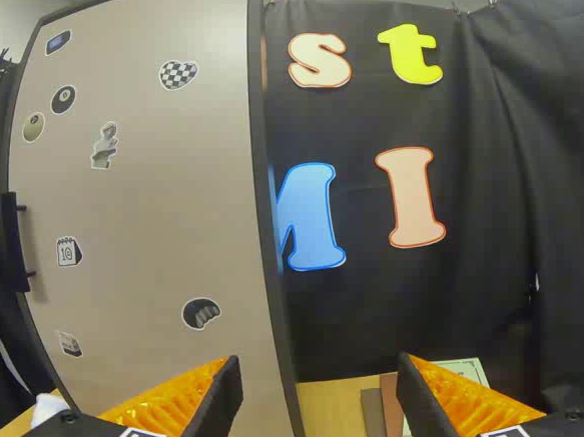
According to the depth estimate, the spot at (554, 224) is 66.7 cm from the camera.
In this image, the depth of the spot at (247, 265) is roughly 34.7 cm.
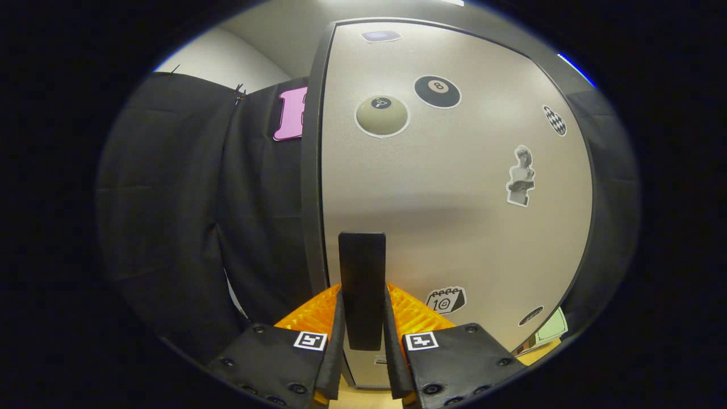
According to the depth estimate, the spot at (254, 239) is 51.6 cm from the camera.
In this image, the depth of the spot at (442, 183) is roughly 13.1 cm.
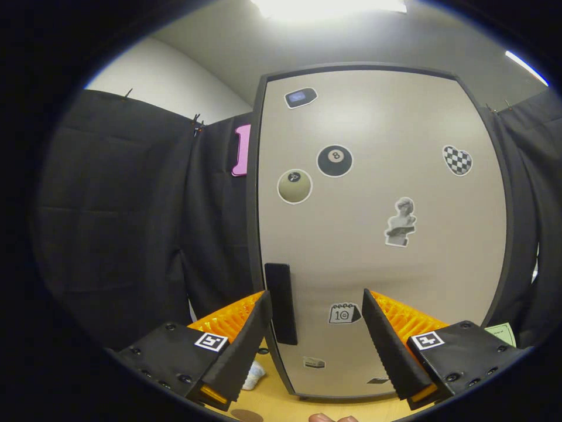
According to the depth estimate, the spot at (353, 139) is 20.5 cm from the camera.
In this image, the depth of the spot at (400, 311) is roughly 8.7 cm.
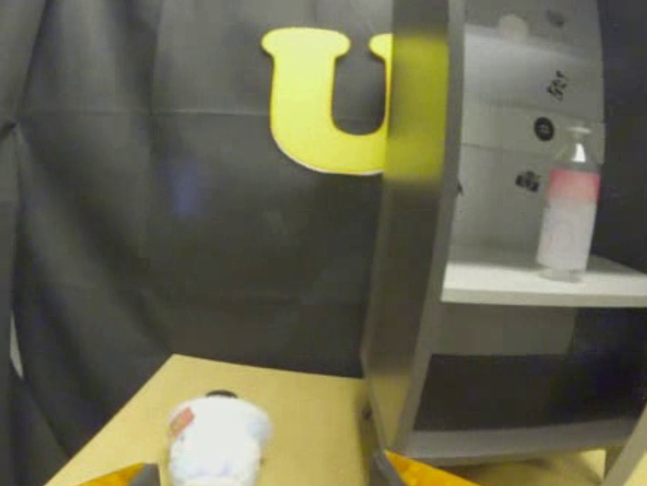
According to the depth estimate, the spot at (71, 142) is 81.0 cm from the camera.
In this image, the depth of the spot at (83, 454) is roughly 53.5 cm.
